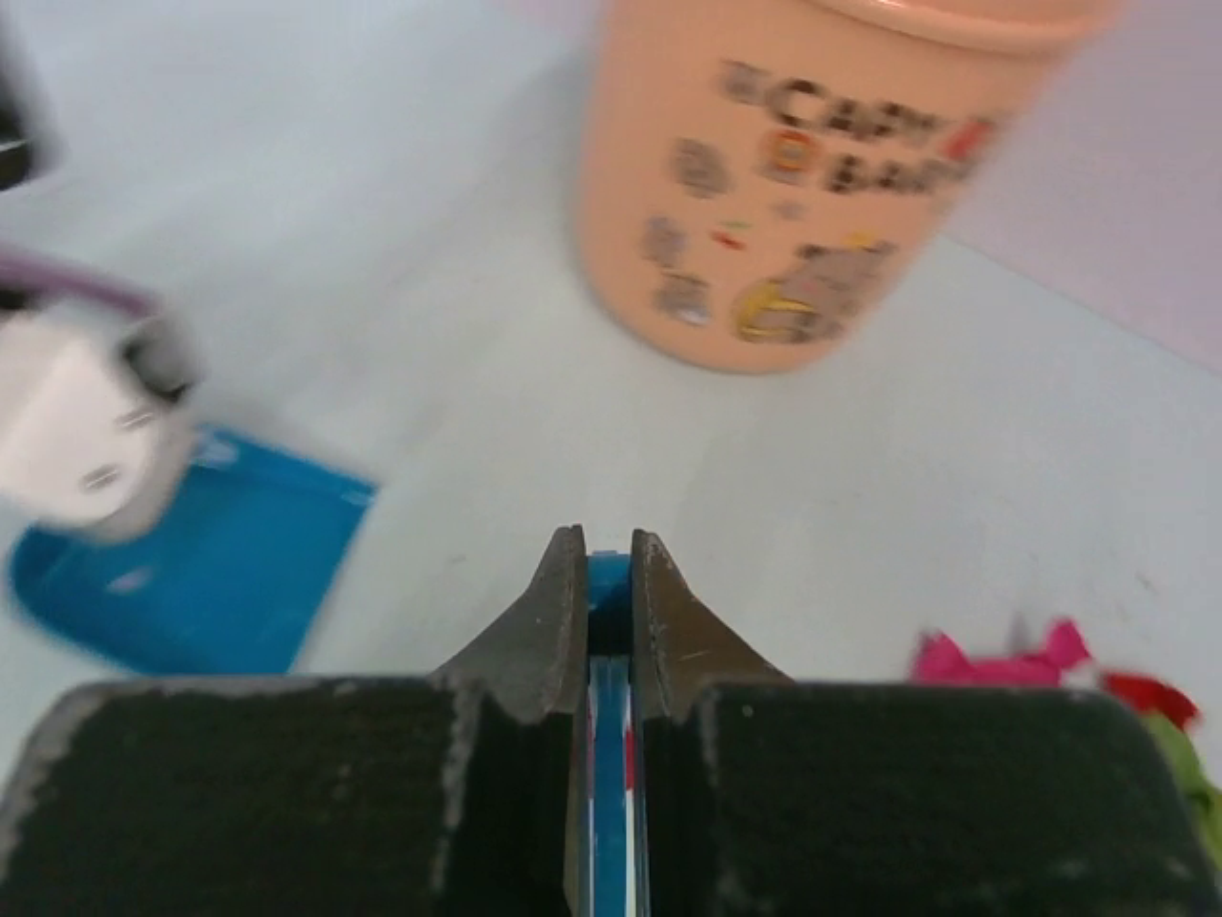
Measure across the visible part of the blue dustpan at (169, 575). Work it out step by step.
True size ≈ 11.7 cm
Endpoints: (128, 665), (236, 433)
Size in the image = √((236 − 128)² + (665 − 433)²) = 256 px
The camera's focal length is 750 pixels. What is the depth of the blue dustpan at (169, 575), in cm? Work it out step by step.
Distance from the camera = focal length × true size / size in the image = 750 × 11.7 / 256 = 34.3 cm
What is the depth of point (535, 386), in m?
0.429
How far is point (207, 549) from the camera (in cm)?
34.0
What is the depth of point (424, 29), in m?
0.601
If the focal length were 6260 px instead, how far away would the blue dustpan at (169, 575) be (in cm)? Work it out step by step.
Distance from the camera = focal length × true size / size in the image = 6260 × 11.7 / 256 = 286.1 cm
